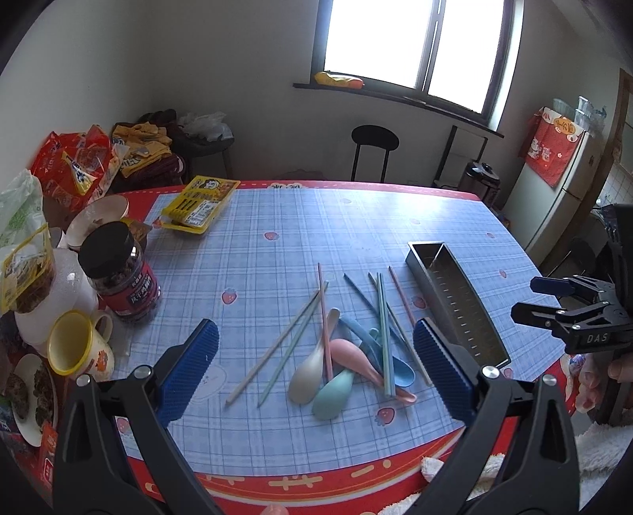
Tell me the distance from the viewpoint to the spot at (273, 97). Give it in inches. 40.8 in
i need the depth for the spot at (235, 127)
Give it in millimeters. 1107 mm
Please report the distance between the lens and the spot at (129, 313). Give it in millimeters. 272 mm
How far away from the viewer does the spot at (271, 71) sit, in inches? 37.0 in
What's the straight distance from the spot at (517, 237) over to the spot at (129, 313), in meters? 2.297 m
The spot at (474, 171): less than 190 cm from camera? yes
